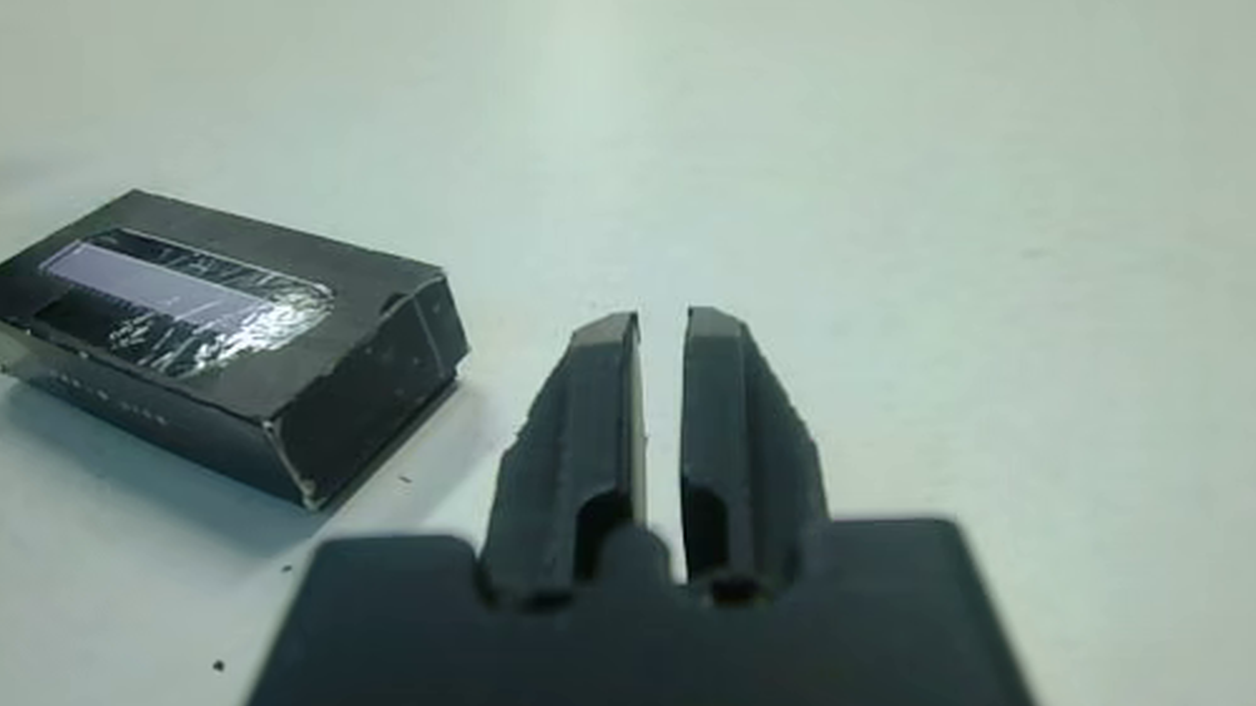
Before the grasp: does the box fit within a 5 inches grip aperture?
Yep
Tell me the distance between the camera and the box. Give it in inches.
6.1
